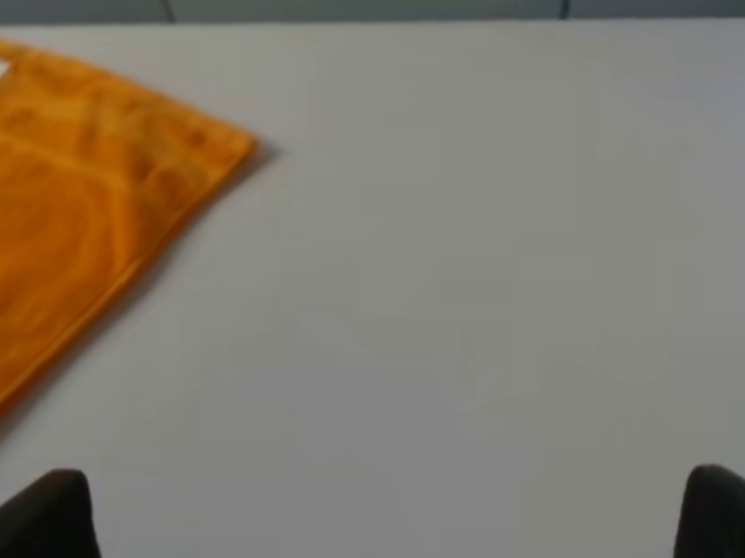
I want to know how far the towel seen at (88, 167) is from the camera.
About 0.488 m
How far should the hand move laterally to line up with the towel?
0.166 m to the left
